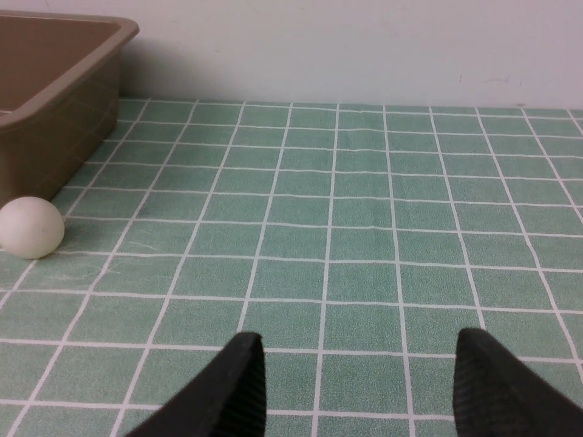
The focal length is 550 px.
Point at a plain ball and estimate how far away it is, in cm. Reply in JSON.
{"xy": [28, 220], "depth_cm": 34.8}
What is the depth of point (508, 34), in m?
0.535
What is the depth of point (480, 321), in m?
0.331
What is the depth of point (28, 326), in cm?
31.8
